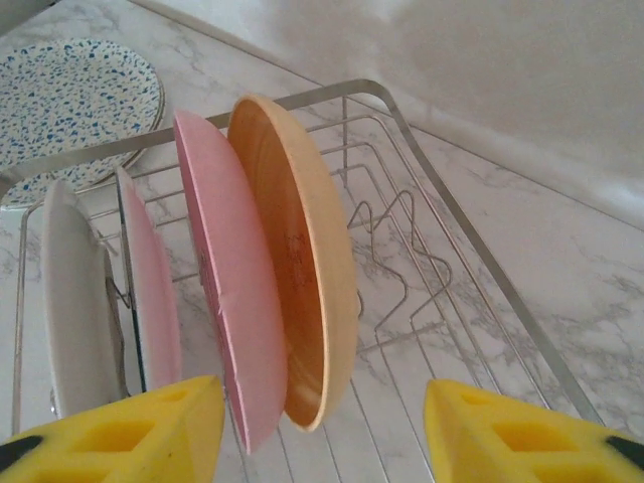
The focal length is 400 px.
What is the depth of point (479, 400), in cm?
7.8
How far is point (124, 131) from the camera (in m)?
0.43
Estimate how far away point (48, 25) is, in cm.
54.5
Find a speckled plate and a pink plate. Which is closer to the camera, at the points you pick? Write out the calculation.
Speckled plate: at (70, 96), depth ≈ 45.6 cm
Pink plate: at (226, 283), depth ≈ 15.1 cm
Comparison: 15.1 < 45.6
Closer: pink plate
